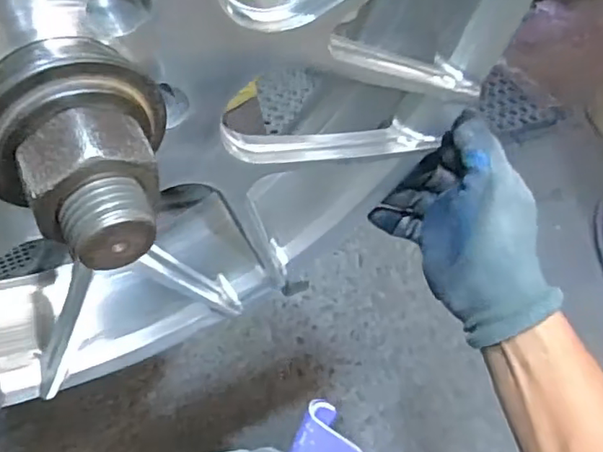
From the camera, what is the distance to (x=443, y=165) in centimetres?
45.5

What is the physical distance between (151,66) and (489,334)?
0.893ft

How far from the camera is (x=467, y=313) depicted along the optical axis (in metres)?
0.412

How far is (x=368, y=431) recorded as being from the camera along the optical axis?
0.907m

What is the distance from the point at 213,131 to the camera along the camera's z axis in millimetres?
327

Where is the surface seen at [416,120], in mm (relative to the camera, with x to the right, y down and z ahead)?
(78, -75, 423)

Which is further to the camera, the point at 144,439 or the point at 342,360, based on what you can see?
the point at 342,360

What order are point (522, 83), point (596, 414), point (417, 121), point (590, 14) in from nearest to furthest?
point (596, 414)
point (417, 121)
point (522, 83)
point (590, 14)

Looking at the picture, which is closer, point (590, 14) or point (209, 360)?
point (209, 360)

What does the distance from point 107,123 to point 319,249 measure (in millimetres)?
834

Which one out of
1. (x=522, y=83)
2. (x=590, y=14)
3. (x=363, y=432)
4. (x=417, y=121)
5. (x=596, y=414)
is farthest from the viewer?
(x=590, y=14)

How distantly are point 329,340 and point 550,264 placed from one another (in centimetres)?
55.4

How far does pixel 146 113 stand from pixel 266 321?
74.3 cm

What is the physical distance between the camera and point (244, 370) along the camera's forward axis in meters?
0.919

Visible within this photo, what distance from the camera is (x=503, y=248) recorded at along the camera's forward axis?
38.7cm

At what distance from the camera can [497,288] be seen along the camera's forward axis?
38.9 cm

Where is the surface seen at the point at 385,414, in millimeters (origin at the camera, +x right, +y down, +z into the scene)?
(120, 286, 922)

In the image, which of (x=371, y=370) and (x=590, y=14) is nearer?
(x=371, y=370)

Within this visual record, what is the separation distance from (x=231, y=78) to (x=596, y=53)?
1688mm

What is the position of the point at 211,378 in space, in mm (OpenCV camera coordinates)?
(-145, 238, 898)

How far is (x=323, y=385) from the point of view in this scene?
93.7cm

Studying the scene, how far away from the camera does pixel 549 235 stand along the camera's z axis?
1263 millimetres

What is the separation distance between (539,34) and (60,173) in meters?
1.707
